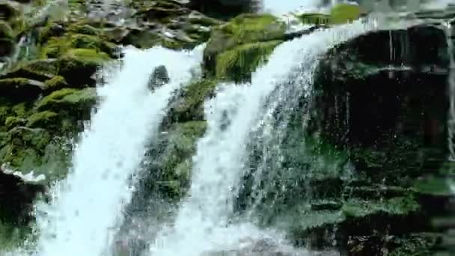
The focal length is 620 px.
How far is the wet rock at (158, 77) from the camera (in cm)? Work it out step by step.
Edges: (147, 83), (168, 72)
Real size ≈ 29.1 cm
Apparent size = sqrt((168 - 147)^2 + (83 - 72)^2) = 24 px
Distance from the camera = focal length * real size / apparent size = 620 * 29.1 / 24 = 751.8 cm
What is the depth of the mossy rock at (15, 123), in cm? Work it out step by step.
Edges: (4, 124), (26, 119)
Real size ≈ 29.0 cm
Apparent size = sqrt((26 - 4)^2 + (124 - 119)^2) = 23 px
Distance from the camera = focal length * real size / apparent size = 620 * 29.0 / 23 = 781.7 cm
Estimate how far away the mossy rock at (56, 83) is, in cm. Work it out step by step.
Edges: (43, 87), (66, 81)
Real size ≈ 31.4 cm
Apparent size = sqrt((66 - 43)^2 + (87 - 81)^2) = 24 px
Distance from the camera = focal length * real size / apparent size = 620 * 31.4 / 24 = 811.2 cm
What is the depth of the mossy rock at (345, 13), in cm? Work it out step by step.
Edges: (329, 15), (361, 11)
Real size ≈ 28.4 cm
Apparent size = sqrt((361 - 329)^2 + (15 - 11)^2) = 32 px
Distance from the camera = focal length * real size / apparent size = 620 * 28.4 / 32 = 550.2 cm
